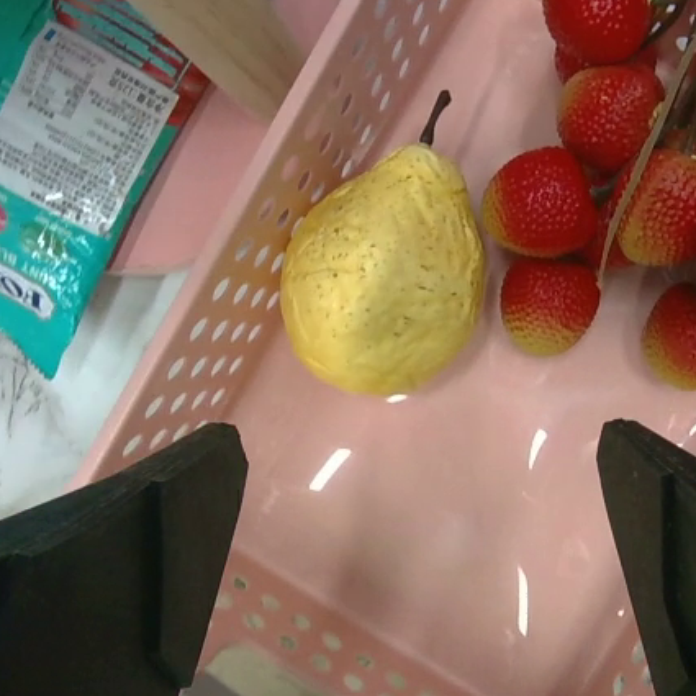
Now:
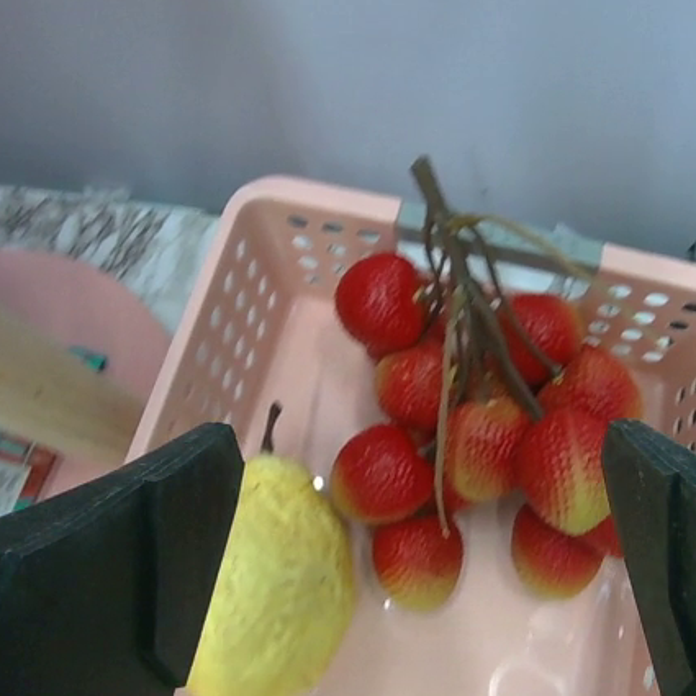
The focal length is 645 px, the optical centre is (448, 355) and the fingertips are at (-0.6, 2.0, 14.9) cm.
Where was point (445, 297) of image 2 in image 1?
[693, 5]
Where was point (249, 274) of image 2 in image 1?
out of view
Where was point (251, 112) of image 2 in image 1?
out of view
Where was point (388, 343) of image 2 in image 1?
[598, 50]
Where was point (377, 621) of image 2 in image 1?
[488, 351]
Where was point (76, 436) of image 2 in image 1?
[234, 63]
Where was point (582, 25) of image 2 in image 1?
out of view
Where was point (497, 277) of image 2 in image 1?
out of view
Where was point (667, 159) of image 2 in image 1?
out of view
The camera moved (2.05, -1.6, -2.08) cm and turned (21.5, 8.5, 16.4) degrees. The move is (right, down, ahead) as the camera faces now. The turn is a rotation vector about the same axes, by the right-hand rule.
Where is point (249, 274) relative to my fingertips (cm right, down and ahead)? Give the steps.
Match in image 1: out of view, so can't triangulate
Depth ≈ 26.9 cm
Right of the camera = (x − centre x) × depth / focal length = (249 − 448) × 26.9 / 645 = -8.3 cm
Down from the camera = (y − centre y) × depth / focal length = (274 − 355) × 26.9 / 645 = -3.4 cm
From the fingertips = (right, down, depth) − fingertips = (-8.3, -3.4, 26.9) − (-0.6, 2.0, 14.9) = (-7.7, -5.4, 12.0) cm
Between the fingers? no
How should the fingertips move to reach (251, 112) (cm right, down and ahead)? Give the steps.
Match in image 1: out of view, so can't triangulate
Depth ≈ 30.3 cm
Right of the camera = (x − centre x) × depth / focal length = (251 − 448) × 30.3 / 645 = -9.3 cm
Down from the camera = (y − centre y) × depth / focal length = (112 − 355) × 30.3 / 645 = -11.4 cm
From the fingertips = (right, down, depth) − fingertips = (-9.3, -11.4, 30.3) − (-0.6, 2.0, 14.9) = (-8.7, -13.4, 15.4) cm
Between the fingers? no
